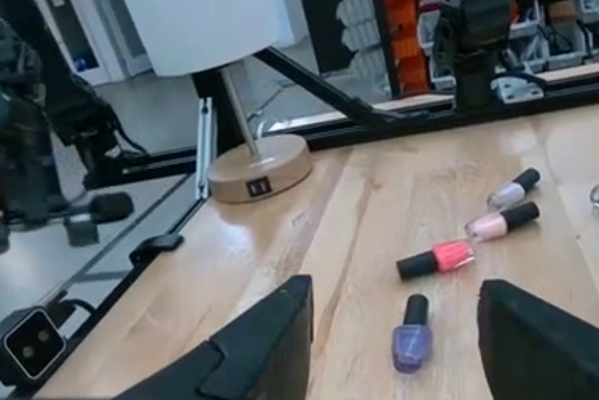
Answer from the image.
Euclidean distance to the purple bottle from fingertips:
24 centimetres
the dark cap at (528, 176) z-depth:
49 centimetres
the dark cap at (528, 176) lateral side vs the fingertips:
Right
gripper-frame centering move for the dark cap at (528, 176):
Right 17 centimetres and down 9 centimetres
